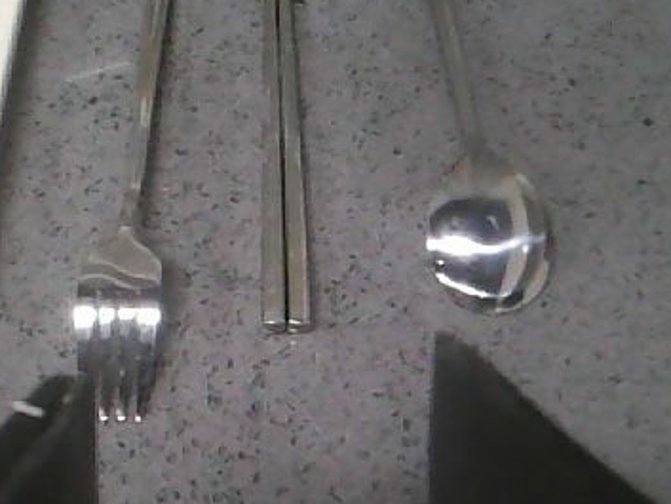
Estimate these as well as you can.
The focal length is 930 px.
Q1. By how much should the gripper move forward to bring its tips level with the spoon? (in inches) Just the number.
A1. 6.5

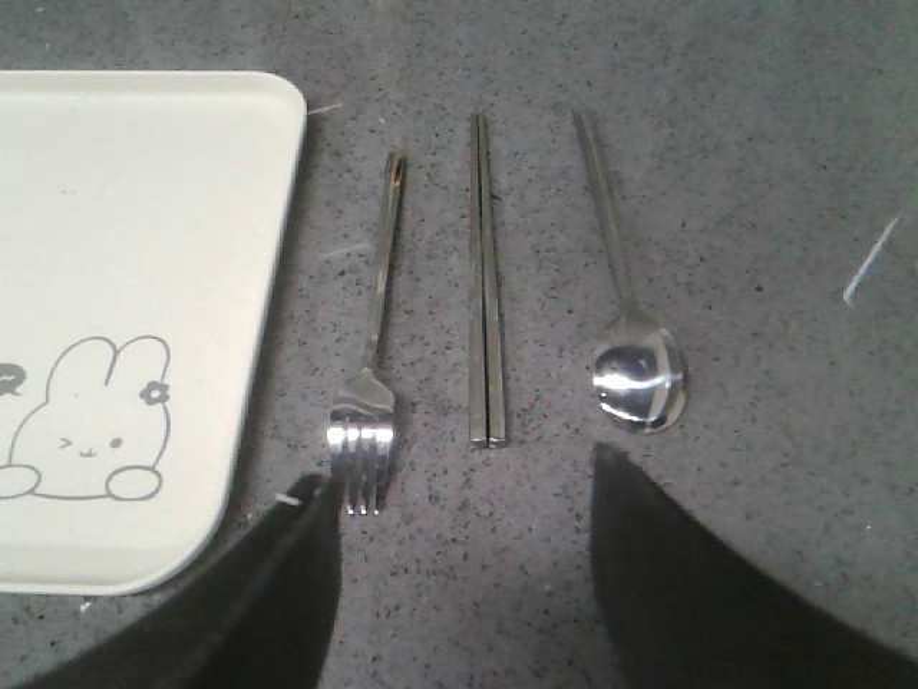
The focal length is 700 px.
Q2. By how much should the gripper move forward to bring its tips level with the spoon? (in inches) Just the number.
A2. 6.5

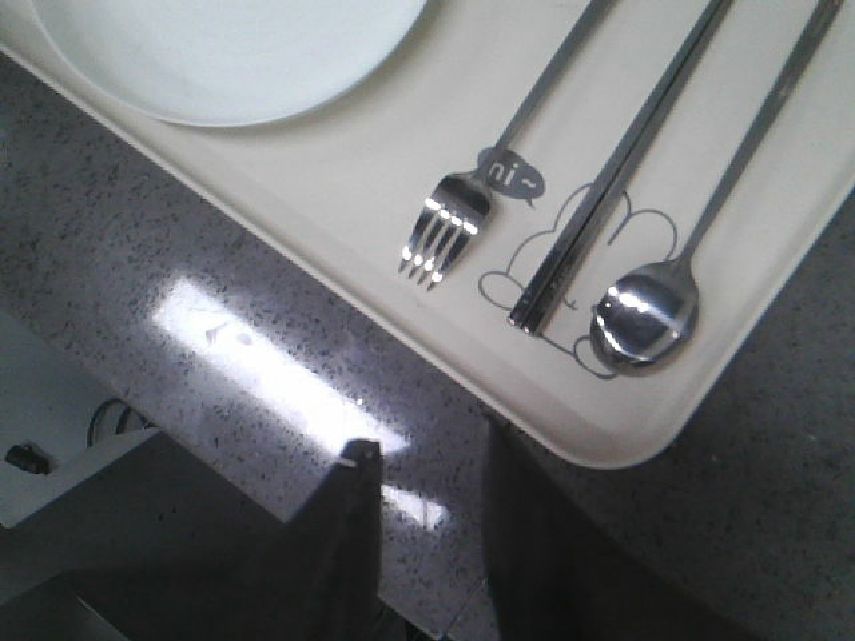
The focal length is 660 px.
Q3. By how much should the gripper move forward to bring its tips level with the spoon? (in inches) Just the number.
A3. 5.8

